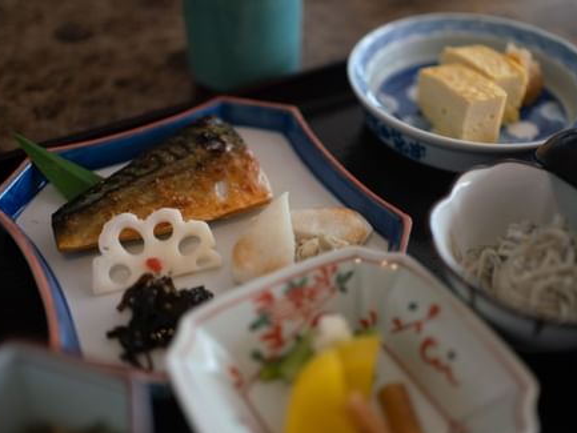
Camera distance of the grilled mackerel fillet? A rough figure will do.
Answer: 43 centimetres
What's the range from the camera to the spot at 125,48? A rough figure will do.
Answer: 57 centimetres
Depth reading at the yellow pickled radish @ 319,417? A rough figure will do.
Answer: 33 centimetres
In this picture, how far from the camera is the black seaweed pickle? A rough figure will do.
Answer: 38 centimetres
How far off is the white ceramic bowl @ 423,48 from whoever took this picture? A rough figure will do.
Answer: 53 centimetres
